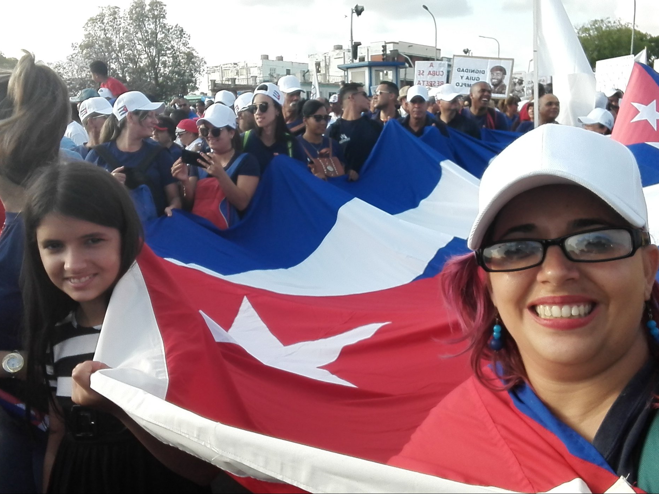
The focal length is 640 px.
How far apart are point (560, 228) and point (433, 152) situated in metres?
6.00

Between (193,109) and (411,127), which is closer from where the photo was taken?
(411,127)

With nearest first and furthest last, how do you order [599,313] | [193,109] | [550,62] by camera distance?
[599,313]
[550,62]
[193,109]

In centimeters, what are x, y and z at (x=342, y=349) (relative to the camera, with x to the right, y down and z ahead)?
(7, 51, 319)

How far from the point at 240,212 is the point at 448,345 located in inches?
105

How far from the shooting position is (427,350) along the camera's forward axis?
3.00 meters

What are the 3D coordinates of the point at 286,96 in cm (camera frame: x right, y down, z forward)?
(-58, -205, 882)

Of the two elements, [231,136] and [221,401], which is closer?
[221,401]

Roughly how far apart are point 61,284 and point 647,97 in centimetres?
268

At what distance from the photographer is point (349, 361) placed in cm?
305

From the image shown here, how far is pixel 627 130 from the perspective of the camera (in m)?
2.99

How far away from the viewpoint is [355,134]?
23.8ft

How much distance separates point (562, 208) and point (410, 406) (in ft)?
4.96

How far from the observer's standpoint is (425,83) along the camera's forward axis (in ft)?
46.9

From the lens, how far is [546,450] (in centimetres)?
122

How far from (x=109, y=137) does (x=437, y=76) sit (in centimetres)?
1040

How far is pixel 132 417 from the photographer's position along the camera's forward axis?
56.6 inches

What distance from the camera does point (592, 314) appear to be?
1.20 m

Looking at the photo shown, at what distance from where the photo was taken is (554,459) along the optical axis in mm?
1200

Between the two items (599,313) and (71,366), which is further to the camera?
(71,366)

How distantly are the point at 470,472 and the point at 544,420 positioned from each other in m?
0.19

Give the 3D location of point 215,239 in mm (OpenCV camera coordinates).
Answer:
(-838, -56, 4788)

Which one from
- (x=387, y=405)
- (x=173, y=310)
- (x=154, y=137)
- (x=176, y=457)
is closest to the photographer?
(x=176, y=457)
